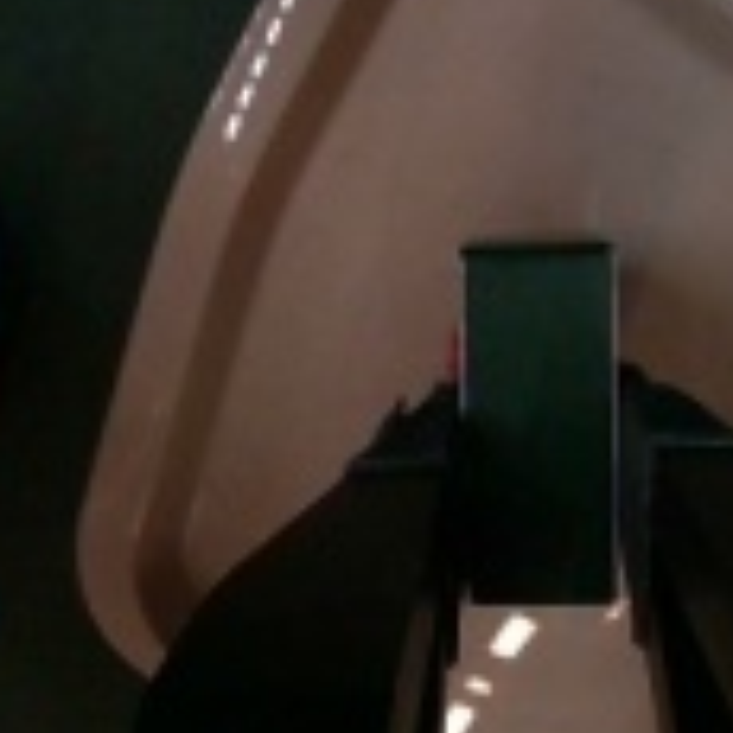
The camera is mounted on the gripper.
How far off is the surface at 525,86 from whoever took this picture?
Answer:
7.2 inches
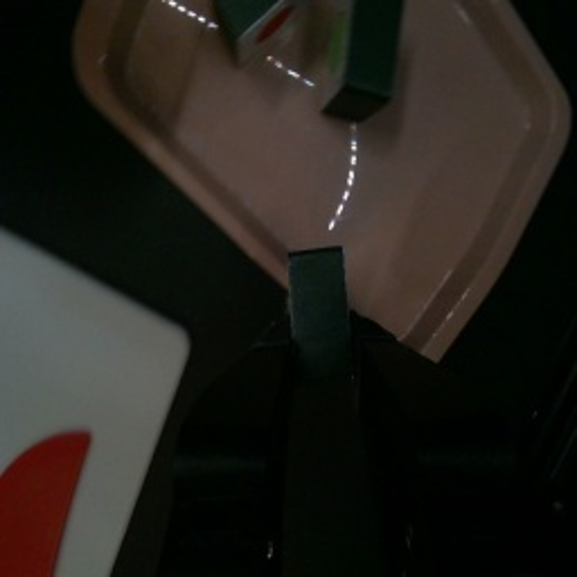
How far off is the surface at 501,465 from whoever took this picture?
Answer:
2.7 inches
